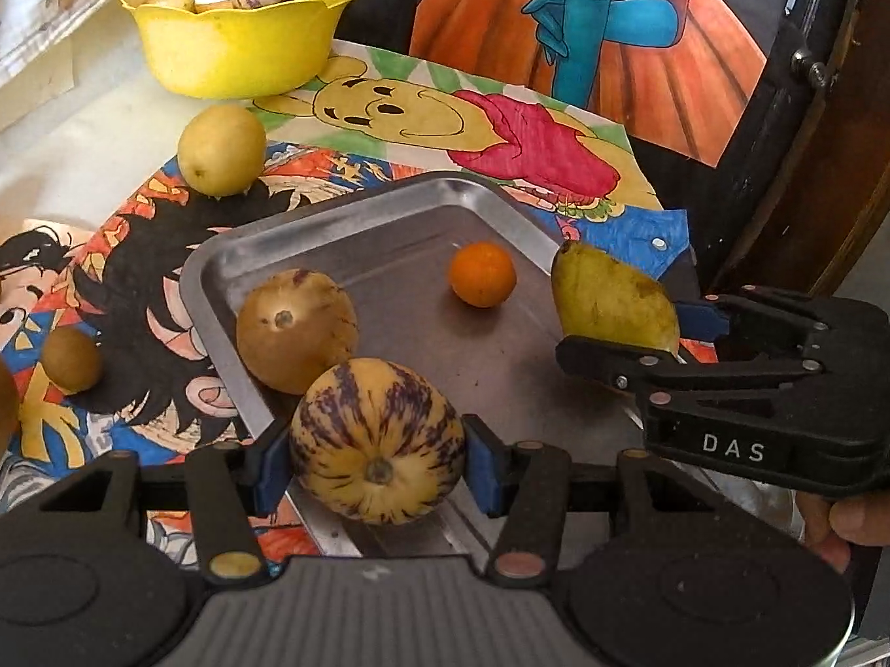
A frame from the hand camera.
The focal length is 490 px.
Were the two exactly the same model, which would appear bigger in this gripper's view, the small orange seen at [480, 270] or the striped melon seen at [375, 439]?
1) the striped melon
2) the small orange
1

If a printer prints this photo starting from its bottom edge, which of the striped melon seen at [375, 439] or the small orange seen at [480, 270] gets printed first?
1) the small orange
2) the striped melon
2

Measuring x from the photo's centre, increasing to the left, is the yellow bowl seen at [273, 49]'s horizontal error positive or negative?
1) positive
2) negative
1

